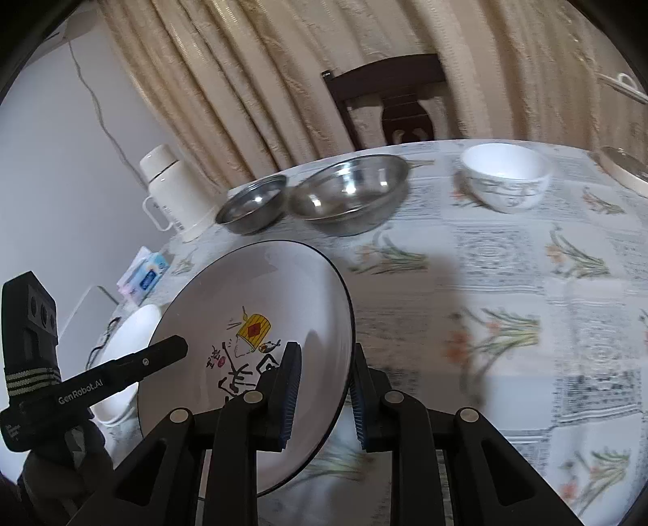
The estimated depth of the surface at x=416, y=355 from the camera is 17 cm.
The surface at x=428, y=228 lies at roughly 25 cm from the camera.
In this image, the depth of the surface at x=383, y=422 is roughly 7 cm.
